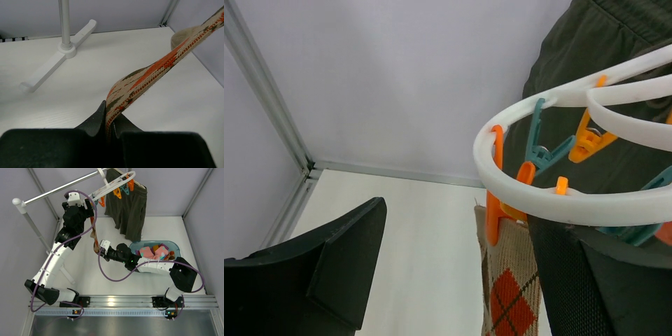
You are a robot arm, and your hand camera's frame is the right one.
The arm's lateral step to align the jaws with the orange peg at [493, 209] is 2 cm to the right.
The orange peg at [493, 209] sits 16 cm from the camera.
